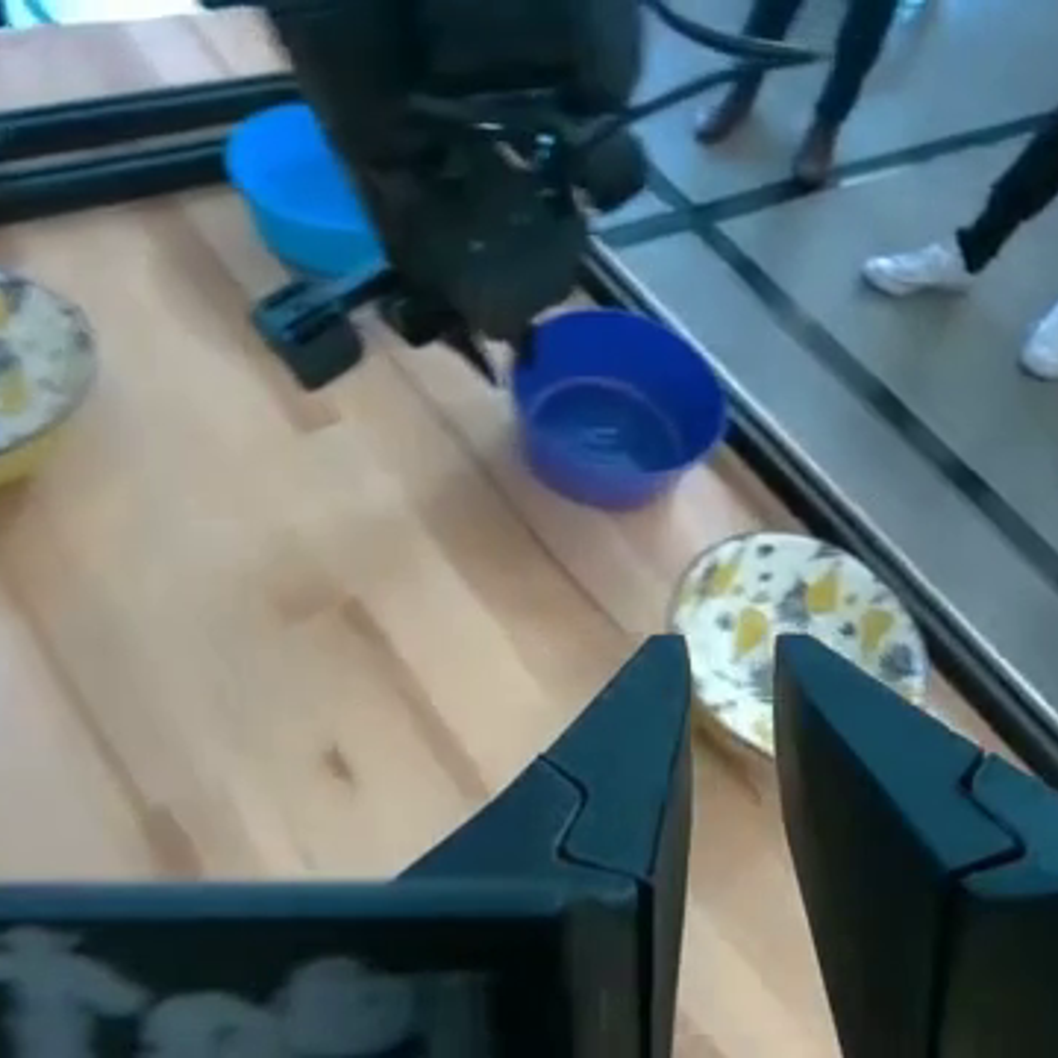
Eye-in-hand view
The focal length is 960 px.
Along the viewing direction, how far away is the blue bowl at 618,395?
Around 0.563 meters
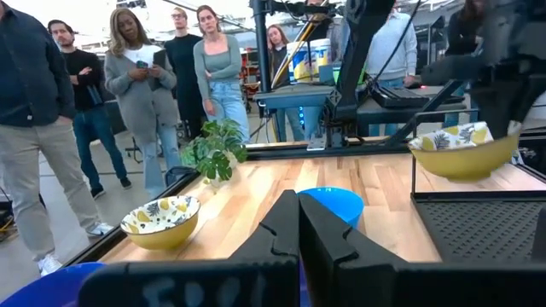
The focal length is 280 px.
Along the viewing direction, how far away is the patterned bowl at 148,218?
Around 0.457 meters
